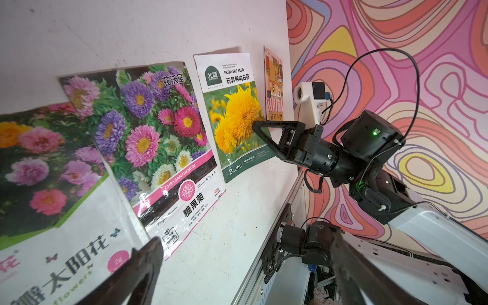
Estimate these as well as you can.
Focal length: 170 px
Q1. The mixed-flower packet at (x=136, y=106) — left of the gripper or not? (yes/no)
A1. yes

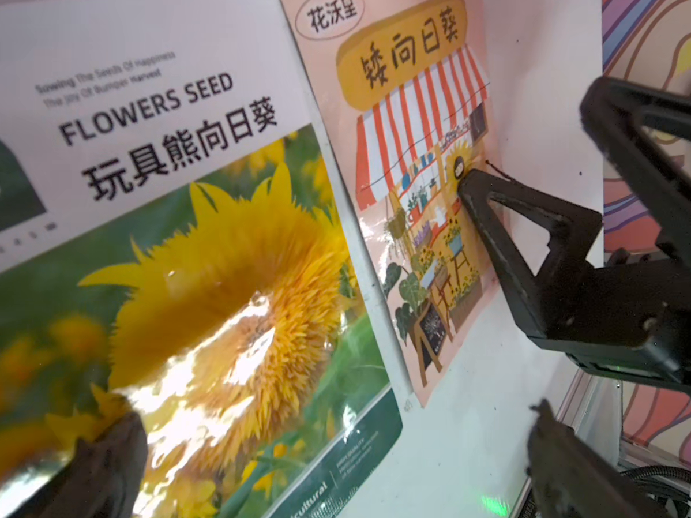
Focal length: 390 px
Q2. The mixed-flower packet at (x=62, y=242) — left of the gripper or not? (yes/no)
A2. yes

